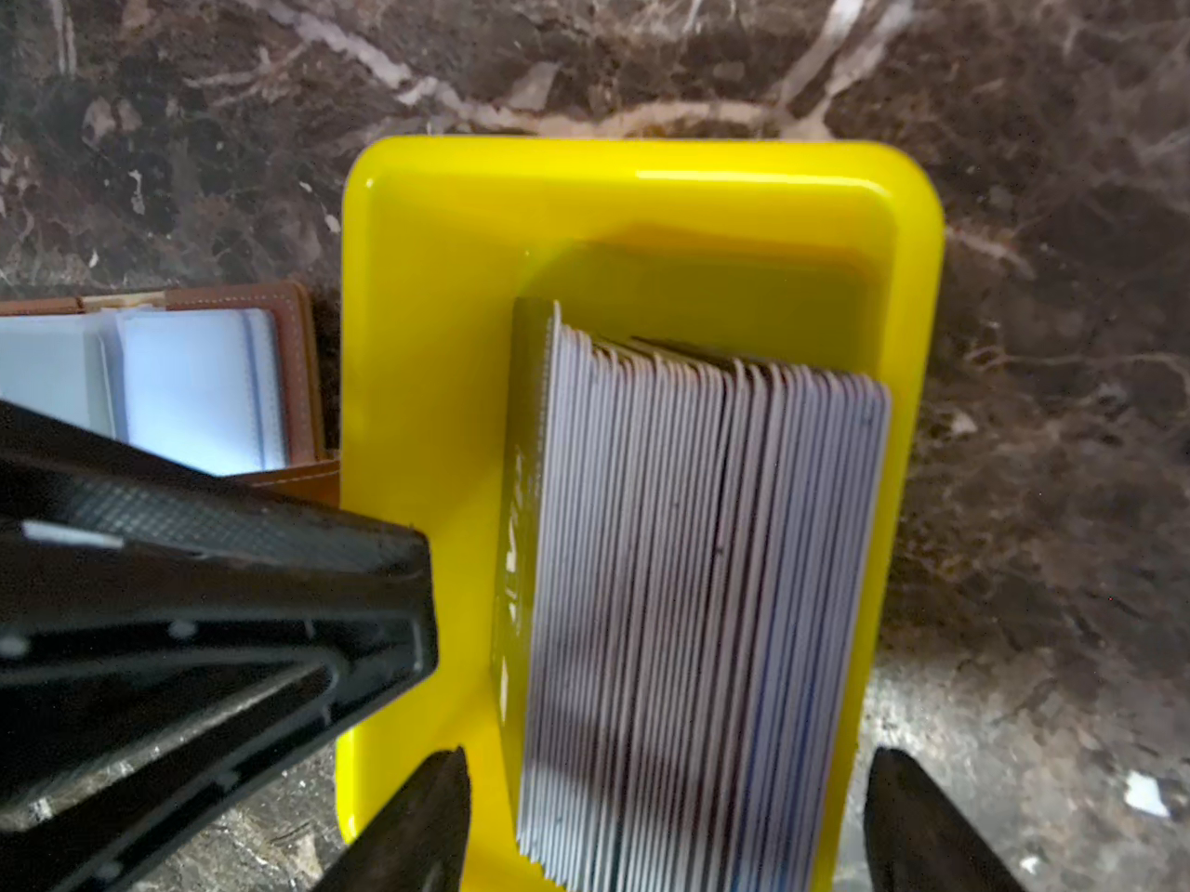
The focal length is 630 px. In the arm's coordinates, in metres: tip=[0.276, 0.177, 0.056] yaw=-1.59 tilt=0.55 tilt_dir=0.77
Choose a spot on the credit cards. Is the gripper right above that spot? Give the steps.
Credit cards: at (694, 603)
Going straight down, the gripper lands at: (656, 783)
Error right in the image ≈ 0.006 m
Error up in the image ≈ 0.027 m
Image right, in the arm's axes = (cos(yaw), sin(yaw)) = (cos(-1.59), sin(-1.59)) = (-0.019, -1.000)
Image up, in the arm's axes = (-sin(yaw), cos(yaw)) = (1.000, -0.019)
Move = error right * image right + error up * image up = 0.006 * (-0.019, -1.000) + 0.027 * (1.000, -0.019) = (0.027, -0.007) m
New position = tip + move = (0.276, 0.177) + (0.027, -0.007) = (0.303, 0.170) m
Length of the move = sqrt(0.027^2 + (-0.007)^2) = 0.028 m
Lined up (within 0.02 m)? 0.028 >= 0.02, so no
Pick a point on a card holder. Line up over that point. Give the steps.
Card holder: at (297, 352)
Going straight down, the gripper lands at: (656, 783)
Error right in the image ≈ -0.115 m
Error up in the image ≈ 0.063 m
Image right, in the arm's axes = (cos(yaw), sin(yaw)) = (cos(-1.59), sin(-1.59)) = (-0.019, -1.000)
Image up, in the arm's axes = (-sin(yaw), cos(yaw)) = (1.000, -0.019)
Move = error right * image right + error up * image up = -0.115 * (-0.019, -1.000) + 0.063 * (1.000, -0.019) = (0.065, 0.114) m
New position = tip + move = (0.276, 0.177) + (0.065, 0.114) = (0.341, 0.291) m
Length of the move = sqrt(0.065^2 + 0.114^2) = 0.131 m
Lined up to begin with (within 0.02 m)? 0.131 >= 0.02, so no
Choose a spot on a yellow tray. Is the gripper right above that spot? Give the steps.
Yellow tray: at (432, 284)
Going straight down, the gripper lands at: (656, 783)
Error right in the image ≈ -0.050 m
Error up in the image ≈ 0.073 m
Image right, in the arm's axes = (cos(yaw), sin(yaw)) = (cos(-1.59), sin(-1.59)) = (-0.019, -1.000)
Image up, in the arm's axes = (-sin(yaw), cos(yaw)) = (1.000, -0.019)
Move = error right * image right + error up * image up = -0.050 * (-0.019, -1.000) + 0.073 * (1.000, -0.019) = (0.074, 0.049) m
New position = tip + move = (0.276, 0.177) + (0.074, 0.049) = (0.350, 0.226) m
Length of the move = sqrt(0.074^2 + 0.049^2) = 0.089 m
Lined up (within 0.02 m)? 0.089 >= 0.02, so no
